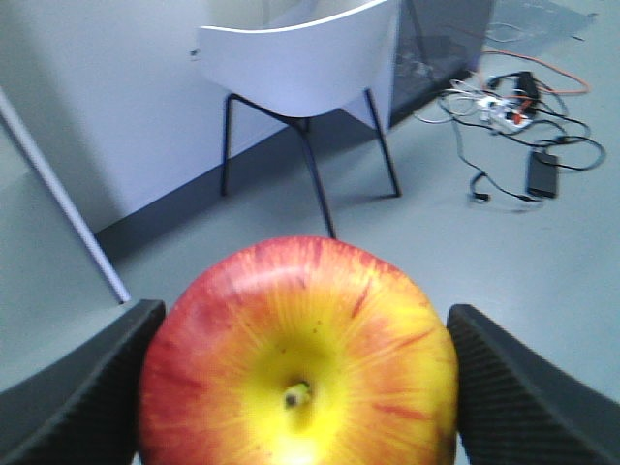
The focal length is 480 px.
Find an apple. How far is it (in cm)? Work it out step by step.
Location: (302, 354)
Opposite edges: (147, 350), (454, 350)
Size in pixels = 454 - 147 = 307 px
True size ≈ 6.5 cm
Depth = focal length · true size / size in pixels = 480 · 6.5 / 307 = 10.2 cm
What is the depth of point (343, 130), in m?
1.97
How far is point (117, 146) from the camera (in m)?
1.50
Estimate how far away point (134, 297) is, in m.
1.46
